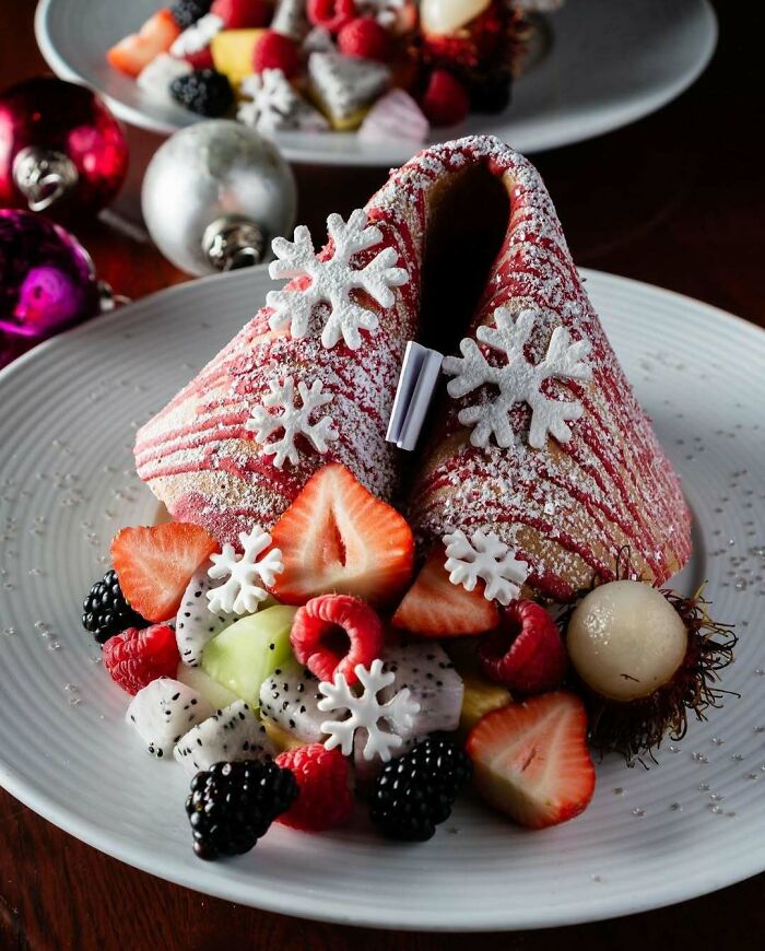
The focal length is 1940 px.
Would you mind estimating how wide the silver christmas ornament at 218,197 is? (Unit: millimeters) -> 55mm
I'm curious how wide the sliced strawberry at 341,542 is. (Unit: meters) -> 0.037m
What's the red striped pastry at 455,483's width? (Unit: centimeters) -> 12.1cm
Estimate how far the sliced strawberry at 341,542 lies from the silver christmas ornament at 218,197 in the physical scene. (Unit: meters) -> 0.219m
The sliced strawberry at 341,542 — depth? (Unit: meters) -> 0.513m
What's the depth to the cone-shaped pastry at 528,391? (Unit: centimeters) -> 52.3cm
